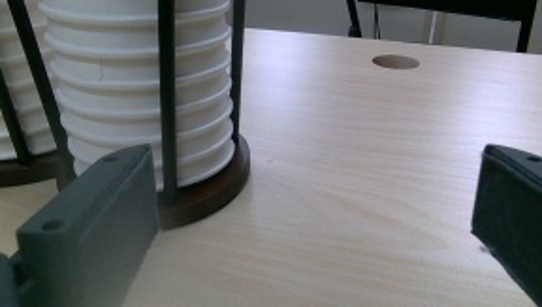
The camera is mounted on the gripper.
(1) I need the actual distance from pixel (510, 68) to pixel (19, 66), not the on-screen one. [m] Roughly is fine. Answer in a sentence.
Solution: I'd say 0.43 metres.
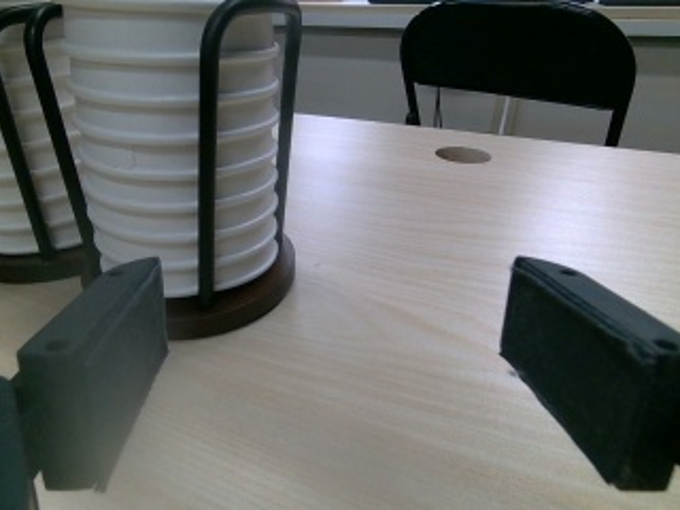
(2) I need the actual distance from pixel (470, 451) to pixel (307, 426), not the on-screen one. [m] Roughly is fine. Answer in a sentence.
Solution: I'd say 0.06 metres.
